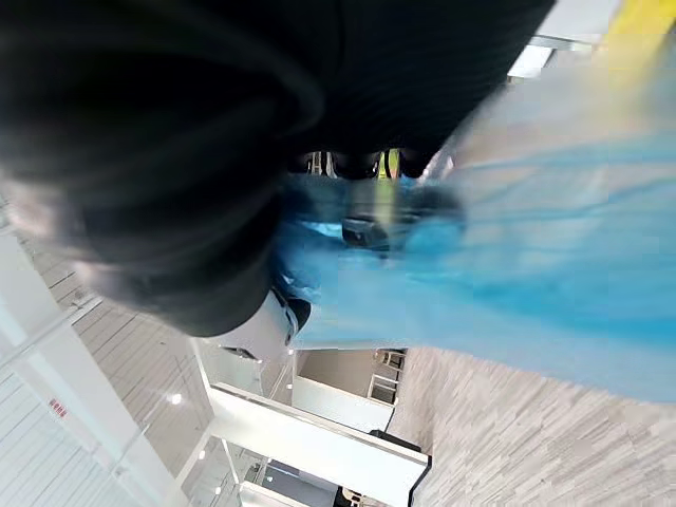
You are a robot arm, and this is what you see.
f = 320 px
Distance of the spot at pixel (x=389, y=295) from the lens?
approximately 109 mm
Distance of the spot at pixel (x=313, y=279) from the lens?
approximately 105 mm
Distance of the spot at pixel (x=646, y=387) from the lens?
approximately 109 mm
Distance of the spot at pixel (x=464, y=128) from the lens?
approximately 78 mm
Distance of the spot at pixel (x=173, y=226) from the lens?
approximately 51 mm
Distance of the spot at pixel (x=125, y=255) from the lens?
approximately 53 mm
